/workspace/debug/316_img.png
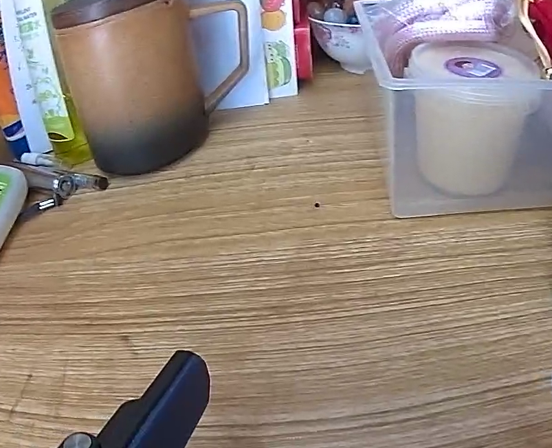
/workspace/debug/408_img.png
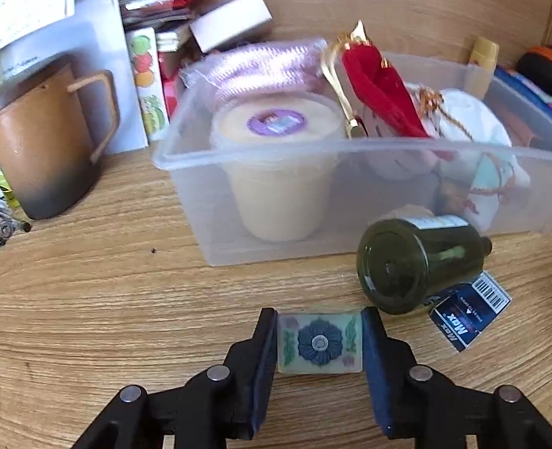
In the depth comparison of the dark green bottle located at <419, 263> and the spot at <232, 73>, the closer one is the dark green bottle located at <419, 263>.
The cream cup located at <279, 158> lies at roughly 4 inches from the camera.
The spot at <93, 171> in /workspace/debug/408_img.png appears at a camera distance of 9 inches.
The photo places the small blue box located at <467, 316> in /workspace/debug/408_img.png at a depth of 5 inches.
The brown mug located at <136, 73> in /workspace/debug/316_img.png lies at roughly 9 inches from the camera.
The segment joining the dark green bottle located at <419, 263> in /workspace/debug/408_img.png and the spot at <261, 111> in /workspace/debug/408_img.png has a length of 4 inches.
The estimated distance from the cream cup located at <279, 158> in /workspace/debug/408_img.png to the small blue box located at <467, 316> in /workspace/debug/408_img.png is 5 inches.
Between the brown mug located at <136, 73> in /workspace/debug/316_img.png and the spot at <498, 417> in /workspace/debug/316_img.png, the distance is 9 inches.
